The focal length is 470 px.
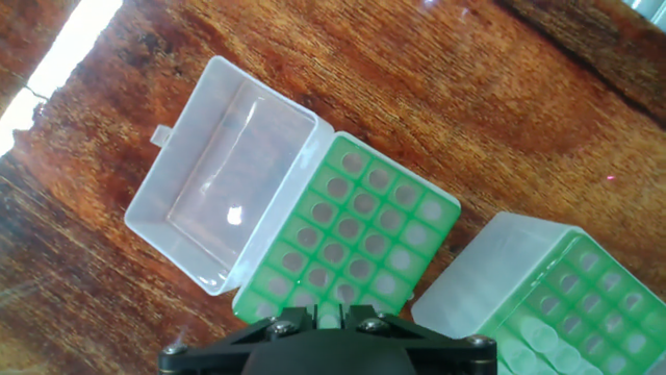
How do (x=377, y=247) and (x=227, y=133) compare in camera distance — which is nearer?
(x=377, y=247)

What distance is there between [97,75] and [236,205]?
0.16 meters

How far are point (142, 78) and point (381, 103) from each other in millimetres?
199

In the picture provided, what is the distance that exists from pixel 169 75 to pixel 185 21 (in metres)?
0.05

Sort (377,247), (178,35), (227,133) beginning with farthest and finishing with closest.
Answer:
(178,35), (227,133), (377,247)

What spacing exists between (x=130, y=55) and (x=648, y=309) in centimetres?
40.8

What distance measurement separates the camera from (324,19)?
1.269 feet

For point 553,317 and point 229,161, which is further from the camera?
point 229,161

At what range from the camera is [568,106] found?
391mm

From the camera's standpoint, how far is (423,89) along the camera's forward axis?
1.282 feet

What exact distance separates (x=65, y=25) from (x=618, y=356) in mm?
461

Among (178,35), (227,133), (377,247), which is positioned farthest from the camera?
(178,35)

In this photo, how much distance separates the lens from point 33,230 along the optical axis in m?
0.40

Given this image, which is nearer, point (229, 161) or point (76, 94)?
point (229, 161)

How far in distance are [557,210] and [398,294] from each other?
200mm

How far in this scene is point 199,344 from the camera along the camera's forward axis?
40.3 cm

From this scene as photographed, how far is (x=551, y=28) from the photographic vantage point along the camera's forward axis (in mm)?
388

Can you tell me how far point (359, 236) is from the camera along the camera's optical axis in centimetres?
26.6

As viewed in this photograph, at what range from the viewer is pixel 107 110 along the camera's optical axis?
0.39 m

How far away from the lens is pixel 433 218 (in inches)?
10.54

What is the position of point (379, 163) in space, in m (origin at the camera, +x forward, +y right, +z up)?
(0.264, 0.024, 0.011)

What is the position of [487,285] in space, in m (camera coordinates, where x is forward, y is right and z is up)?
(0.306, 0.098, -0.066)

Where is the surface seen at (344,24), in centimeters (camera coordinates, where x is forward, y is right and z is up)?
(38.7, 0.7, 13.0)
